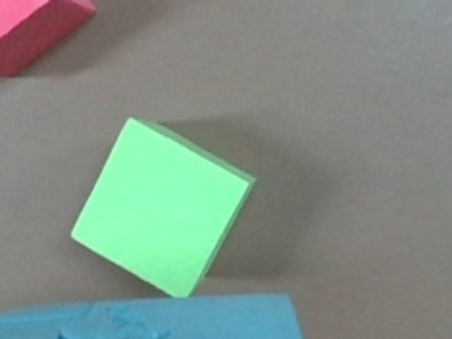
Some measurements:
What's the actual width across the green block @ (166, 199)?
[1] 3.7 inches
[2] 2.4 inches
2
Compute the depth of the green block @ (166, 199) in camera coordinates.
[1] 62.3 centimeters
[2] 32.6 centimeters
2
